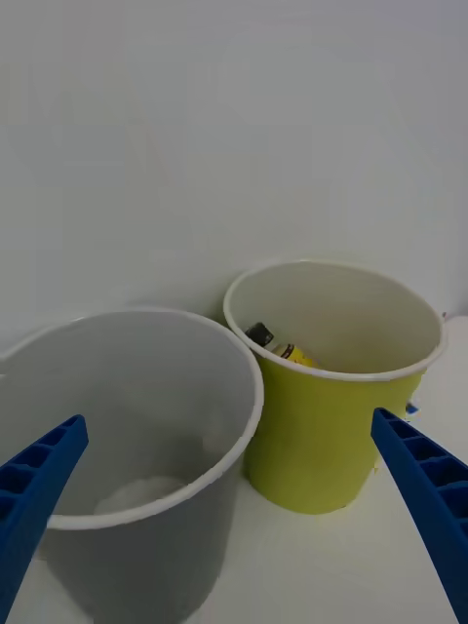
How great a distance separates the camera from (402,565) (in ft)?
1.26

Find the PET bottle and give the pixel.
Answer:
(279, 348)

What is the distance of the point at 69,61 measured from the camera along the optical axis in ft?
0.87

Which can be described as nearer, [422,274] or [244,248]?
[244,248]

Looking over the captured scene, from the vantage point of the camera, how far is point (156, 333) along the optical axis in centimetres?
36.7

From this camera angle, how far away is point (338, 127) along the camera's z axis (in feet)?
1.36

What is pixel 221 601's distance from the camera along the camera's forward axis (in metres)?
0.36

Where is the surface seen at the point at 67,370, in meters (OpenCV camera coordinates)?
(-0.149, 0.051, 0.345)

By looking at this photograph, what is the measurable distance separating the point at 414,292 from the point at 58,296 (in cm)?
34.7

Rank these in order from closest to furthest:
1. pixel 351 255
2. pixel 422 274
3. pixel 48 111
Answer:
pixel 48 111, pixel 351 255, pixel 422 274

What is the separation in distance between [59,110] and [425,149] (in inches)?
17.91

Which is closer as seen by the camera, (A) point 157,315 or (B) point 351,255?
(A) point 157,315

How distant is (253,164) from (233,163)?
23 mm

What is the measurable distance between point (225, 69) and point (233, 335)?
22.8cm

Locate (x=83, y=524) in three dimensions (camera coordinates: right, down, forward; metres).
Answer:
(-0.075, 0.106, 0.192)

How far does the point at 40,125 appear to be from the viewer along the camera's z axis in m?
0.27

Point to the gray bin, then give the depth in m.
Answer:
(146, 458), 0.442 m

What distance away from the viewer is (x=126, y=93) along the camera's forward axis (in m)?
0.29

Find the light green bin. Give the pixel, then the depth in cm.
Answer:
(331, 458), 36.0 cm

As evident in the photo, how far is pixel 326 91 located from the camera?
38.7 cm
